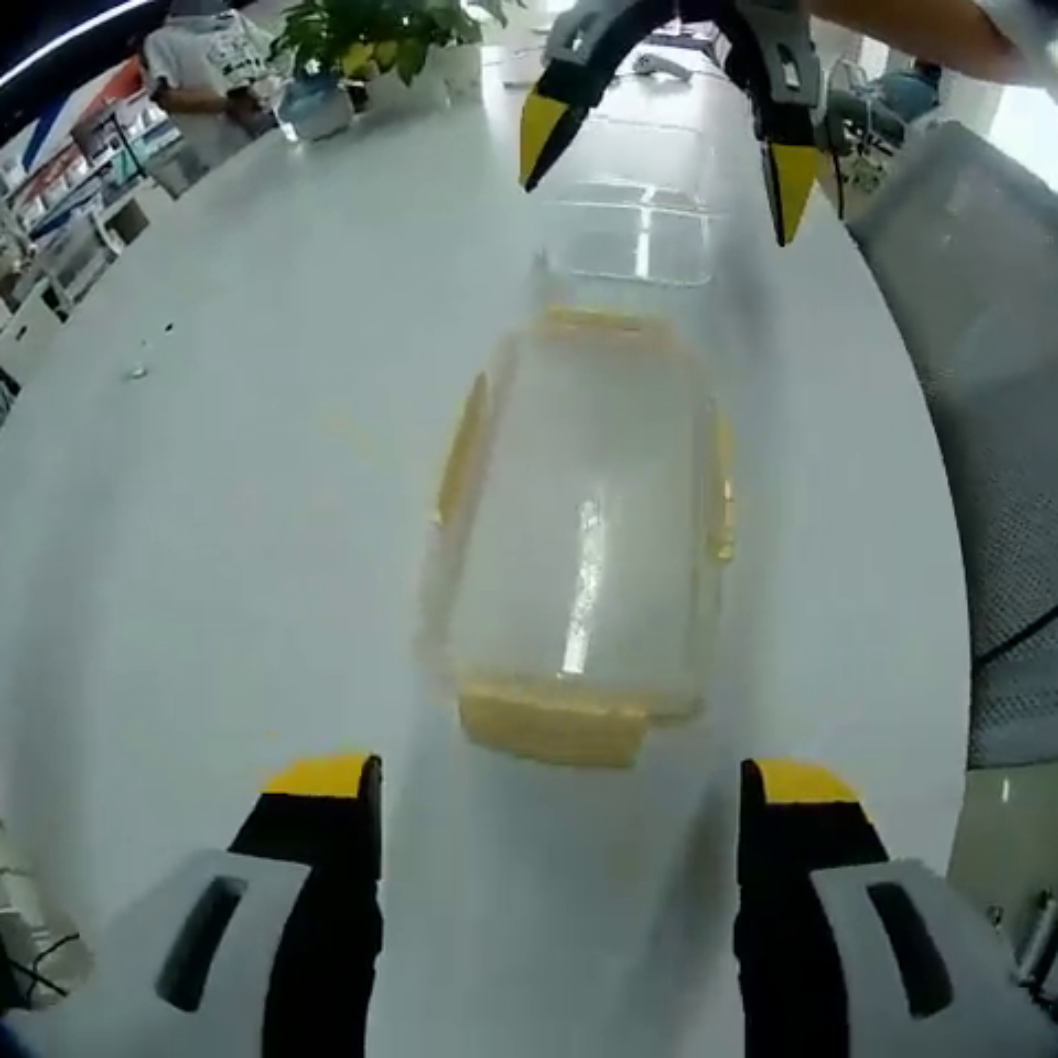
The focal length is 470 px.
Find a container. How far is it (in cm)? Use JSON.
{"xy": [585, 505], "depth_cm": 18.7}
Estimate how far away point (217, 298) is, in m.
0.286
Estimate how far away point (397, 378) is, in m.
0.221
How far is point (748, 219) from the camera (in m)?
0.282
